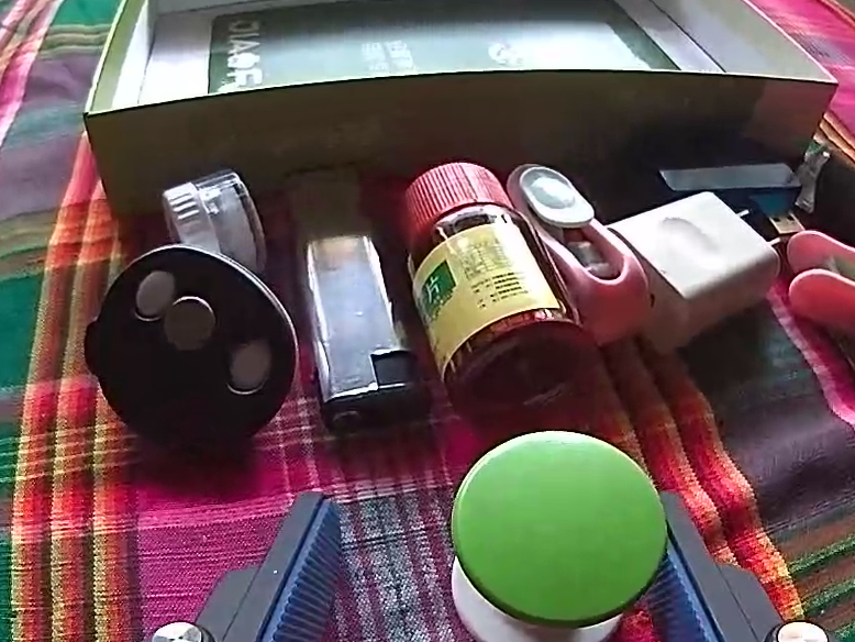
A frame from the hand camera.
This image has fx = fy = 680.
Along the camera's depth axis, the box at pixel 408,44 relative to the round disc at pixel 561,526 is farther.
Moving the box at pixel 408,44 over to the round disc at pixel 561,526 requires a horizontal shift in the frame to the right.
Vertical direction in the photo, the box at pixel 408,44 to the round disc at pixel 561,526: down.
